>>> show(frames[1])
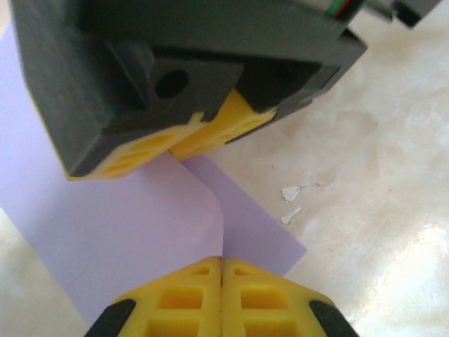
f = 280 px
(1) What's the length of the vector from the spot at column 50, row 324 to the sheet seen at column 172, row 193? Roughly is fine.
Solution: About 91 mm
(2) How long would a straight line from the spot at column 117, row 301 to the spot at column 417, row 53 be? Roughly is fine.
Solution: About 152 mm
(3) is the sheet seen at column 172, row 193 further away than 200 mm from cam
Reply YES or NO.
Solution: NO
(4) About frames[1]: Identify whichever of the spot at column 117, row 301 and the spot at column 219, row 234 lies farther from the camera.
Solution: The spot at column 219, row 234
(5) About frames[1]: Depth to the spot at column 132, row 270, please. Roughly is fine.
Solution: About 134 mm
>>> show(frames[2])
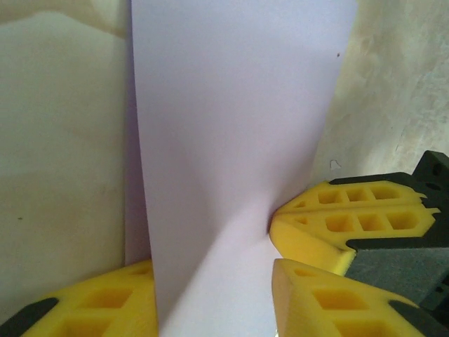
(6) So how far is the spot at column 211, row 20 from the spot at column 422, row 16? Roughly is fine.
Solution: About 189 mm
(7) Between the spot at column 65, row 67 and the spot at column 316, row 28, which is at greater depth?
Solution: The spot at column 316, row 28
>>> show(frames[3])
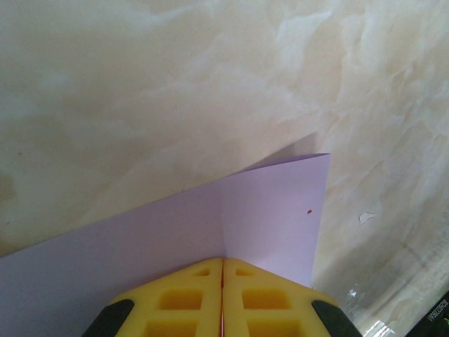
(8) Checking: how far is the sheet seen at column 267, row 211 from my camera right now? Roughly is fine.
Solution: About 96 mm
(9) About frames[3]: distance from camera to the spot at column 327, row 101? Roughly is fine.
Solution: About 93 mm
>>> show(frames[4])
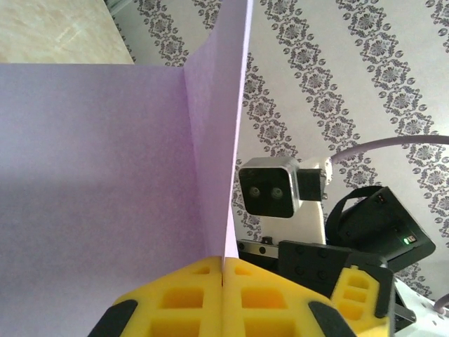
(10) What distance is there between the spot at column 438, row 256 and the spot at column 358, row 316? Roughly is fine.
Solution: About 632 mm
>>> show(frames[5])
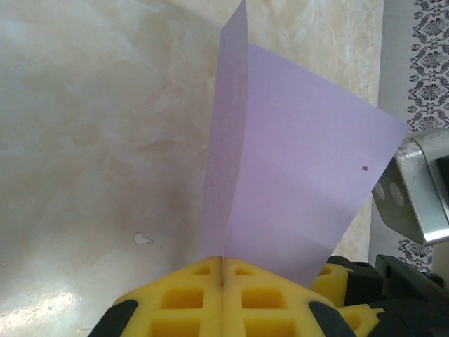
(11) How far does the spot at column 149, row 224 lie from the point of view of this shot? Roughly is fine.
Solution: About 138 mm
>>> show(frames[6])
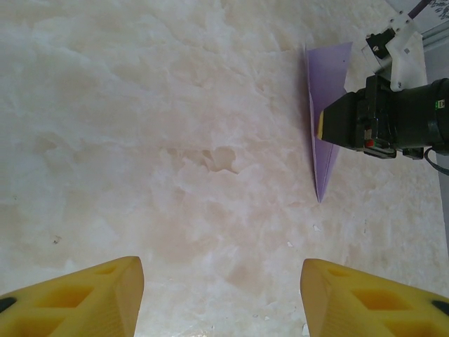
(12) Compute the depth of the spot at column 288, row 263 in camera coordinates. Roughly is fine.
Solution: About 308 mm
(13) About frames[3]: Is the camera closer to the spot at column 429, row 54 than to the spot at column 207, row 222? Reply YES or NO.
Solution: NO
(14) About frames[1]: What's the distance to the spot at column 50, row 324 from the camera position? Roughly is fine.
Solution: About 137 mm
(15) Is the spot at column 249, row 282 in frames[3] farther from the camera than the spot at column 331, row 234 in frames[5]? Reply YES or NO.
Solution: NO
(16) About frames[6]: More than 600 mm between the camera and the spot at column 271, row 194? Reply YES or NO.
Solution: NO
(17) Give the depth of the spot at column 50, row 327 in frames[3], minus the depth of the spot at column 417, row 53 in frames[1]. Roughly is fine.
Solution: -56 mm
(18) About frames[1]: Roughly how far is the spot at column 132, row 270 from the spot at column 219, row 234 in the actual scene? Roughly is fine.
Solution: About 47 mm
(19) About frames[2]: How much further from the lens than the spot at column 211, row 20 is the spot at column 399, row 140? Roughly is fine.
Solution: About 157 mm
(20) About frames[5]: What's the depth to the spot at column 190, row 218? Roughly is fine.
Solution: About 159 mm
